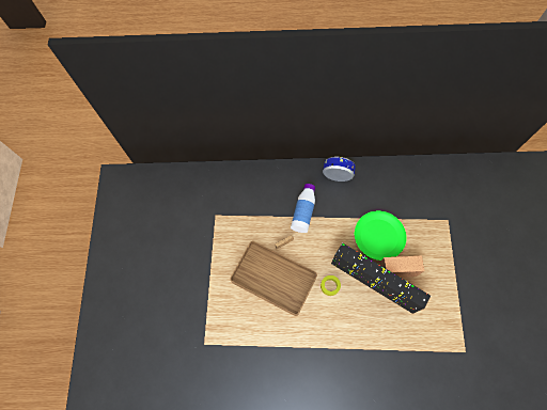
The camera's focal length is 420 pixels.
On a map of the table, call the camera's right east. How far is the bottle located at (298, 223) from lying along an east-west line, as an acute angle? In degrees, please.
75°.
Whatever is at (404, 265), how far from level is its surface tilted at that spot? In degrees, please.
0°.
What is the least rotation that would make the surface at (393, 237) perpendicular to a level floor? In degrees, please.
87°.
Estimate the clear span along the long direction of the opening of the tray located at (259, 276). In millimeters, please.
187 mm.
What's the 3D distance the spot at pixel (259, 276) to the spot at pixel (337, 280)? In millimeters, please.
198 mm.
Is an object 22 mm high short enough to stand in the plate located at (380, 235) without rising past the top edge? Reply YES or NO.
NO.
